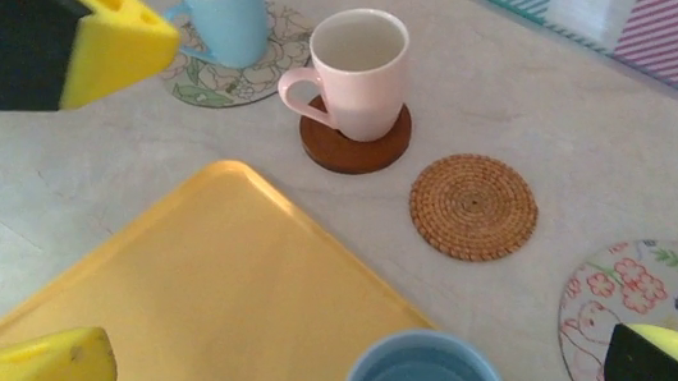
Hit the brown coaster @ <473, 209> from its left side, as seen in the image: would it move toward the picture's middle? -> no
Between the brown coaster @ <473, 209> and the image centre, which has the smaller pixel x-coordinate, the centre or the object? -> the centre
